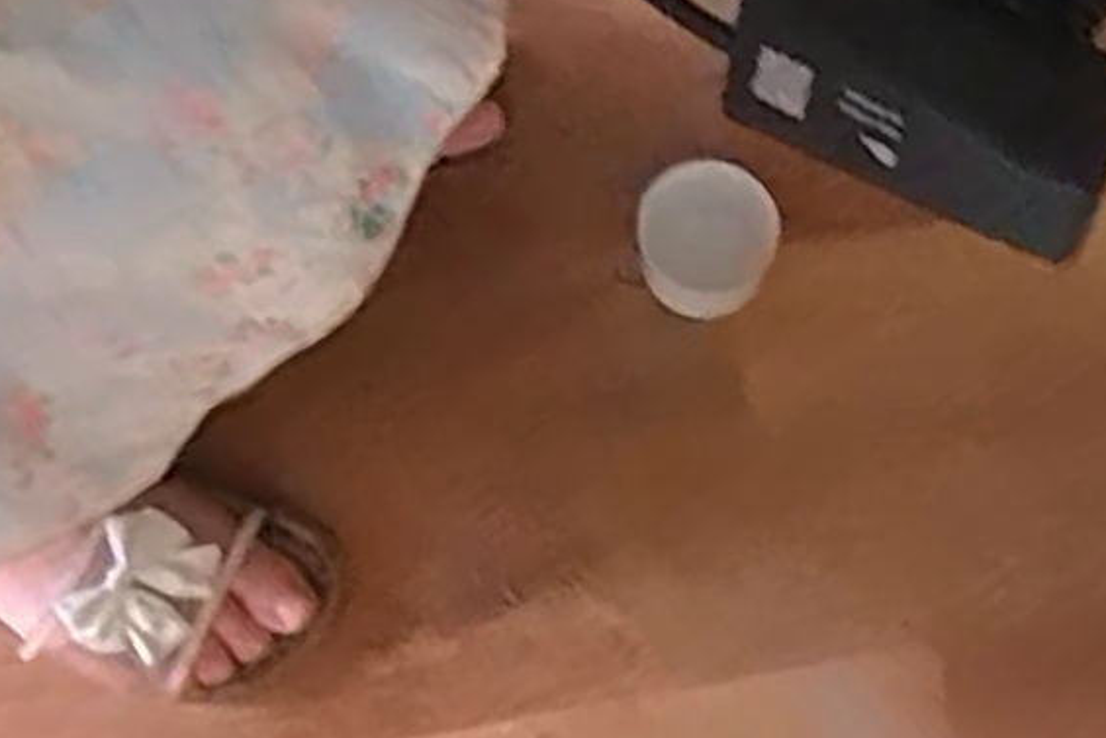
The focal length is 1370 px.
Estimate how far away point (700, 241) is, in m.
0.614
